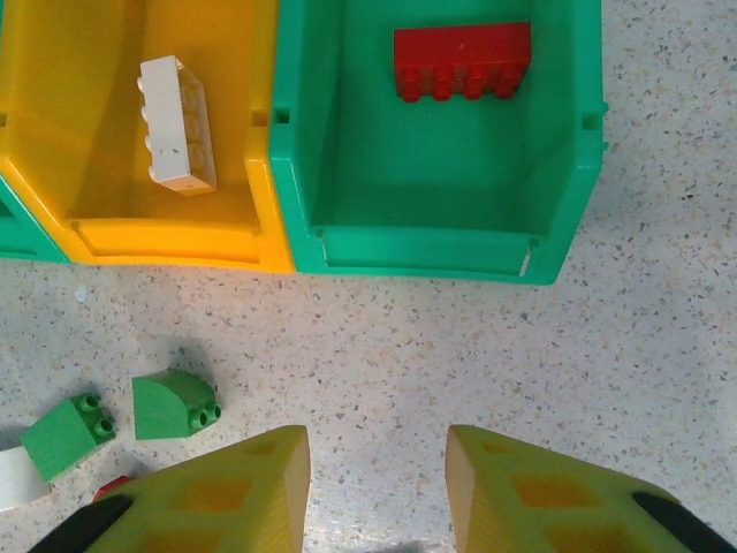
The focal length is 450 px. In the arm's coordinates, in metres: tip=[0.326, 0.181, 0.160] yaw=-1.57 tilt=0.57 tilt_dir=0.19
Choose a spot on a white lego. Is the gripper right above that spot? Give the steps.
White lego: pixel (175, 108)
Spot straight below the gripper: (409, 373)
Offset right in the picture ≈ -0.112 m
Offset up in the picture ≈ 0.135 m
Picture right, in the arm's axes = (cos(yaw), sin(yaw)) = (cos(-1.57), sin(-1.57)) = (0.001, -1.000)
Picture up, in the arm's axes = (-sin(yaw), cos(yaw)) = (1.000, 0.001)
Move = offset right × picture right + offset up × picture up = -0.112 × (0.001, -1.000) + 0.135 × (1.000, 0.001) = (0.135, 0.112) m
Goal = tip + move = (0.326, 0.181) + (0.135, 0.112) = (0.461, 0.293) m
Length of the move = √(0.135² + 0.112²) = 0.175 m
Lined up (within 0.02 m)? 0.175 ≥ 0.02, so no
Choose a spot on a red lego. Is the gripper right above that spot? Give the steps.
Red lego: pixel (477, 60)
Spot straight below the gripper: (409, 373)
Offset right in the picture ≈ 0.036 m
Offset up in the picture ≈ 0.147 m
Picture right, in the arm's axes = (cos(yaw), sin(yaw)) = (cos(-1.57), sin(-1.57)) = (0.001, -1.000)
Picture up, in the arm's axes = (-sin(yaw), cos(yaw)) = (1.000, 0.001)
Move = offset right × picture right + offset up × picture up = 0.036 × (0.001, -1.000) + 0.147 × (1.000, 0.001) = (0.147, -0.036) m
Goal = tip + move = (0.326, 0.181) + (0.147, -0.036) = (0.473, 0.145) m
Length of the move = √(0.147² + (-0.036)²) = 0.151 m
Lined up (within 0.02 m)? 0.151 ≥ 0.02, so no
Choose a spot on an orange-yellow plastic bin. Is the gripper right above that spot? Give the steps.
Orange-yellow plastic bin: pixel (75, 158)
Spot straight below the gripper: (409, 373)
Offset right in the picture ≈ -0.159 m
Offset up in the picture ≈ 0.109 m
Picture right, in the arm's axes = (cos(yaw), sin(yaw)) = (cos(-1.57), sin(-1.57)) = (0.001, -1.000)
Picture up, in the arm's axes = (-sin(yaw), cos(yaw)) = (1.000, 0.001)
Move = offset right × picture right + offset up × picture up = -0.159 × (0.001, -1.000) + 0.109 × (1.000, 0.001) = (0.109, 0.159) m
Goal = tip + move = (0.326, 0.181) + (0.109, 0.159) = (0.435, 0.340) m
Length of the move = √(0.109² + 0.159²) = 0.193 m
Lined up (within 0.02 m)? 0.193 ≥ 0.02, so no
